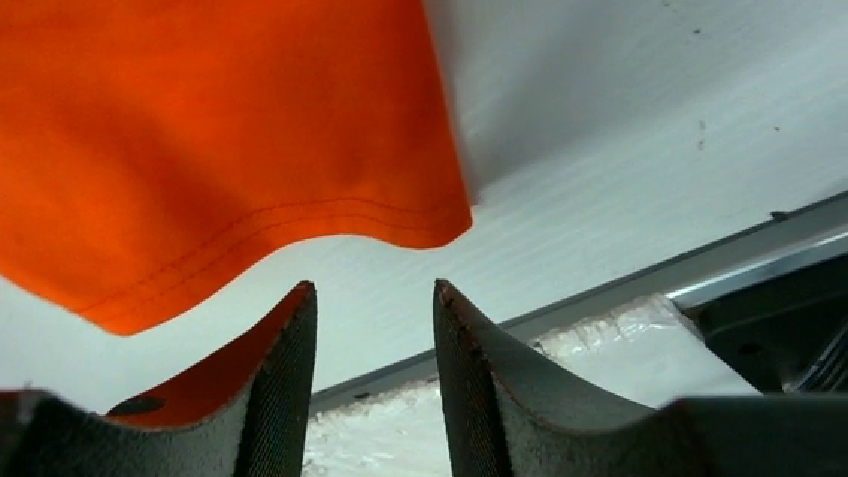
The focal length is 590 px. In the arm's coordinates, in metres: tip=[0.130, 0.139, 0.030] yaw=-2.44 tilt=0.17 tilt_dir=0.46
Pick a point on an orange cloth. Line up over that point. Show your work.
Orange cloth: pixel (166, 69)
Spot straight below the gripper: (391, 217)
Offset right in the image ≈ -0.053 m
Offset up in the image ≈ 0.044 m
Image right, in the arm's axes = (cos(yaw), sin(yaw)) = (cos(-2.44), sin(-2.44)) = (-0.764, -0.645)
Image up, in the arm's axes = (-sin(yaw), cos(yaw)) = (0.645, -0.764)
Move = offset right × image right + offset up × image up = -0.053 × (-0.764, -0.645) + 0.044 × (0.645, -0.764) = (0.069, 0.001) m
New position = tip + move = (0.130, 0.139) + (0.069, 0.001) = (0.199, 0.140) m
Length of the move = √(0.069² + 0.001²) = 0.069 m
Lined up before the move (within 0.02 m)? 0.069 ≥ 0.02, so no
